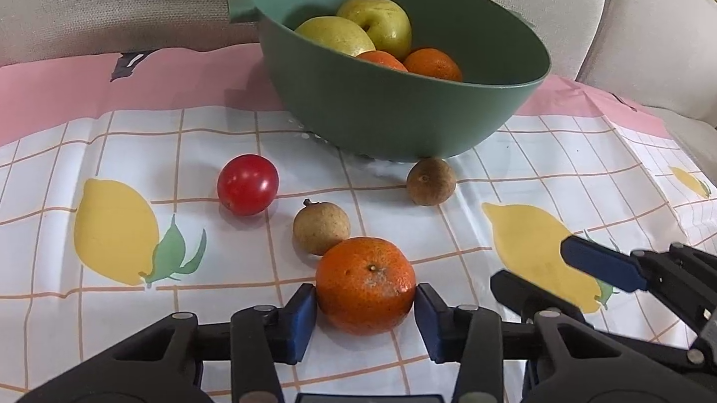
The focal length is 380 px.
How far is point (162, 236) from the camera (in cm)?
16.6
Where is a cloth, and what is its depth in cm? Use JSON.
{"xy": [149, 131], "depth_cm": 19.6}
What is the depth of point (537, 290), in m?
0.15
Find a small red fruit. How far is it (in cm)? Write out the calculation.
Position in the image: (249, 178)
Edge pixels: (248, 154), (248, 215)
Apparent size = 215 - 154 = 61 px
True size: about 3.0 cm
Distance from the camera = focal length * true size / apparent size = 380 * 3.0 / 61 = 18.7 cm
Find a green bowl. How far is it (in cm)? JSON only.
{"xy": [374, 110], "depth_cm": 17.2}
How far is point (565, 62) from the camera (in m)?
0.43
